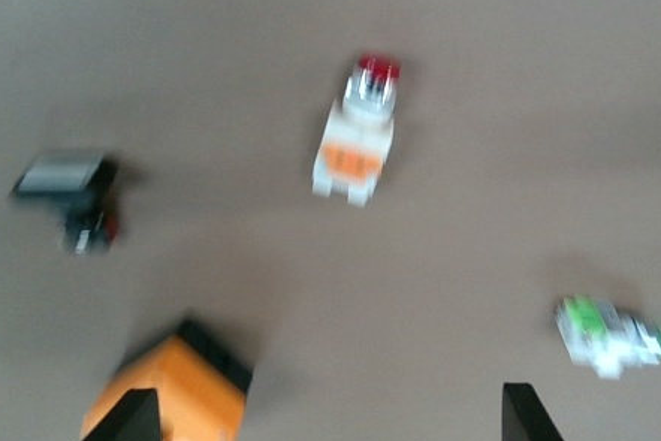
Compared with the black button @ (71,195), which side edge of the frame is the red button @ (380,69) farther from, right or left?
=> left
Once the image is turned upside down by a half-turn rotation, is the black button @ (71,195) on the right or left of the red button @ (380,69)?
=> right
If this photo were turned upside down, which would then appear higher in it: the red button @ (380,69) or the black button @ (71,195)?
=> the black button
